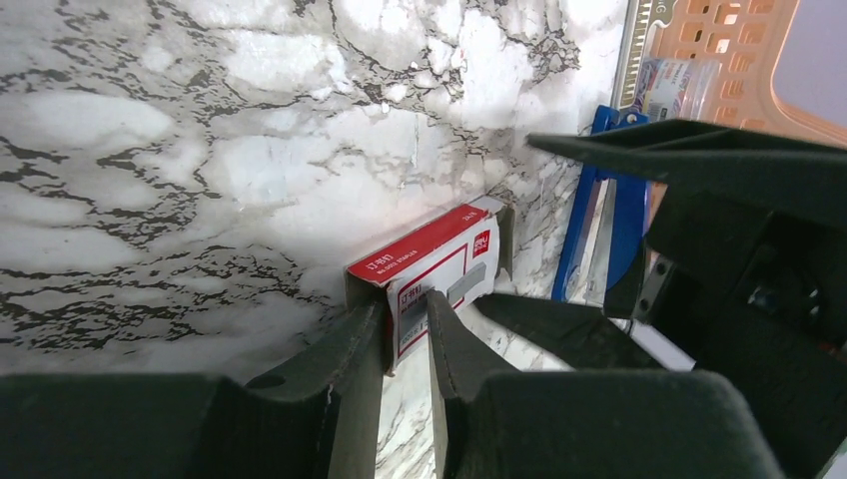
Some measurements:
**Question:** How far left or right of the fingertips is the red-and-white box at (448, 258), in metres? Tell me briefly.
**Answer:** 0.015 m right, roughly.

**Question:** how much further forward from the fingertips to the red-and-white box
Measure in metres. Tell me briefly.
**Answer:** Around 0.016 m to go.

